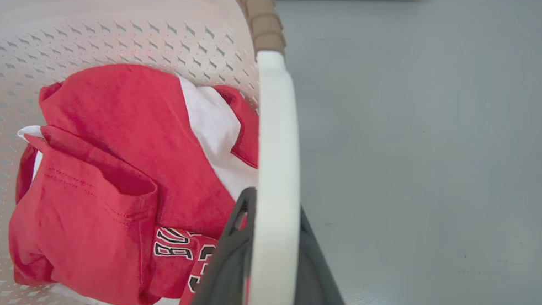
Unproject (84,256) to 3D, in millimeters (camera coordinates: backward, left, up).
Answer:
(-176, 126, -70)

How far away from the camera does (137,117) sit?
18.4cm

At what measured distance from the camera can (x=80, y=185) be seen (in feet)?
0.583

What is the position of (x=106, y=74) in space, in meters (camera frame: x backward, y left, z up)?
(-0.182, 0.115, 0.055)

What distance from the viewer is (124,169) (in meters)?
0.184

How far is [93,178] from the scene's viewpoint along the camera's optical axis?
0.579ft

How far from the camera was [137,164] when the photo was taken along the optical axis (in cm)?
18.6

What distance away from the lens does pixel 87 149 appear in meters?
0.183

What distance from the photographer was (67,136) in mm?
184

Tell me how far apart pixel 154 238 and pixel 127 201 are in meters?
0.032

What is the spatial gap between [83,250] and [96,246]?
1.1 centimetres

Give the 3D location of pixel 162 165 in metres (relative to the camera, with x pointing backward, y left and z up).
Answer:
(-0.182, 0.074, -0.009)

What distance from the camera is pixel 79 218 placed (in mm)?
178

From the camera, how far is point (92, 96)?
0.599ft
